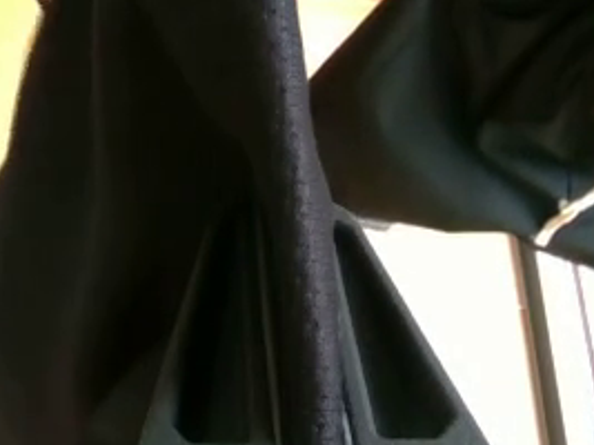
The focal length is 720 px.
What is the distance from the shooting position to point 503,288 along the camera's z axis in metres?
1.52

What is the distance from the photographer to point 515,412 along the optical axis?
54.72 inches

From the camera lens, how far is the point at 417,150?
0.74 meters

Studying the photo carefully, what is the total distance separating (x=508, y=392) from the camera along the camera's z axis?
1407 millimetres

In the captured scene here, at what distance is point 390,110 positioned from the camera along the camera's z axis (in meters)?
0.75

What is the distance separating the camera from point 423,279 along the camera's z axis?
148.6 cm

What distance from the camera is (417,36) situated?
73.8 centimetres
